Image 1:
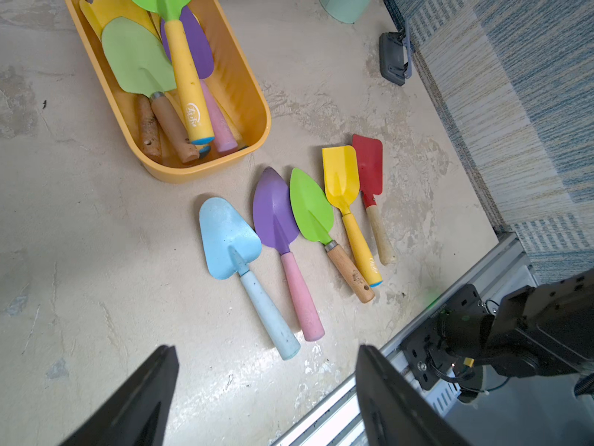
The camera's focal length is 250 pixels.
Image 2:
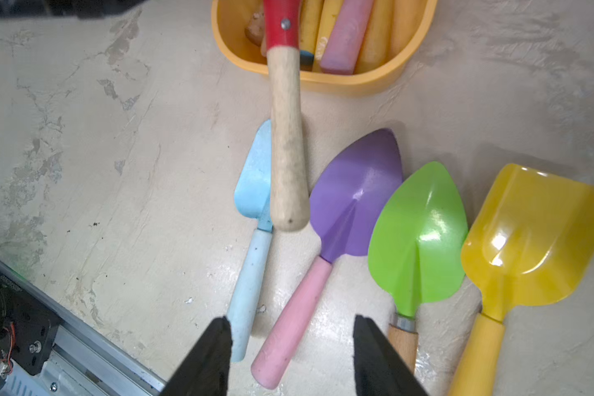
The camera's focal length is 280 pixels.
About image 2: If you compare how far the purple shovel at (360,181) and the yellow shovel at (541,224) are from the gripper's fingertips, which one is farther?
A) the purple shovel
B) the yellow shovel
B
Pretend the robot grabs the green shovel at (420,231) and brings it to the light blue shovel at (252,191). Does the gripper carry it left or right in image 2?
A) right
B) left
B
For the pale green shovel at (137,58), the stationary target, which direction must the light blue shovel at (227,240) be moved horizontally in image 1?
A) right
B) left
B
